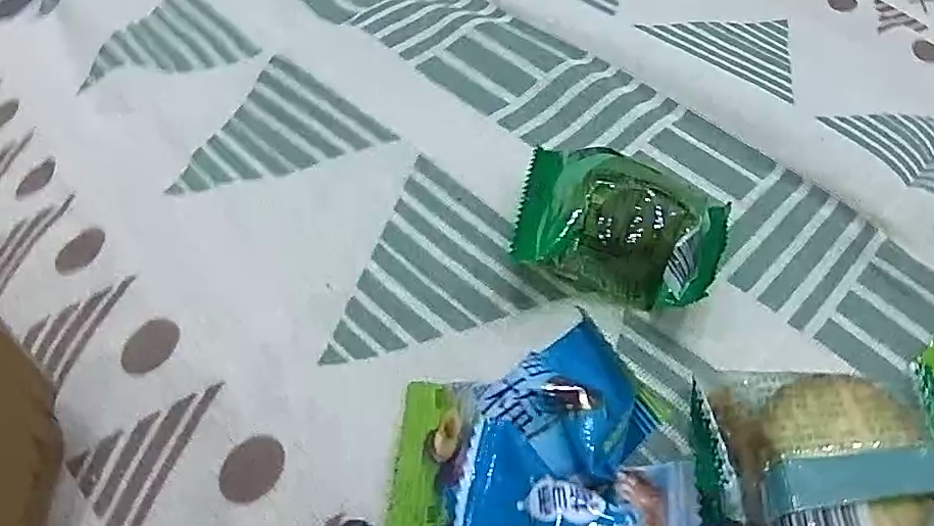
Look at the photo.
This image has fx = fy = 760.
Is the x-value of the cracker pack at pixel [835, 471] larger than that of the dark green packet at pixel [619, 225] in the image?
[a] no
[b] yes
b
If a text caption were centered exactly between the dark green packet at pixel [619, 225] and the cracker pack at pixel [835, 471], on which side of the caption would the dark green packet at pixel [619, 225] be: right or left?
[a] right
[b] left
b
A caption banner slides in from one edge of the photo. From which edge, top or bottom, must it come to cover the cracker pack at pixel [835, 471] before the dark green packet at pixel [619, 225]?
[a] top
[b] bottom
b
